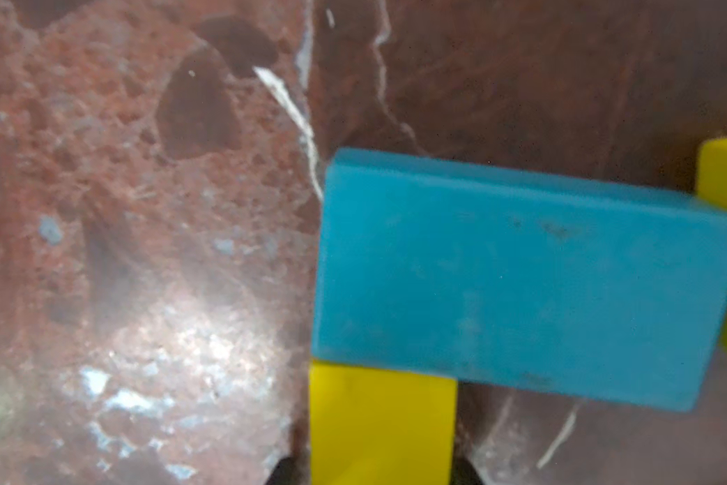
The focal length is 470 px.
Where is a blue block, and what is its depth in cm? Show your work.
Position in the image: (508, 278)
Opposite edges: (319, 251), (725, 308)
Size in pixels = sqrt((725 - 319)^2 + (308 - 251)^2) = 410 px
Real size: about 5.9 cm
Distance = focal length * real size / size in pixels = 470 * 5.9 / 410 = 6.8 cm
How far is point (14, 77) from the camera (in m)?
0.081
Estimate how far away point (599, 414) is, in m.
0.091
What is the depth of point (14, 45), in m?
0.079
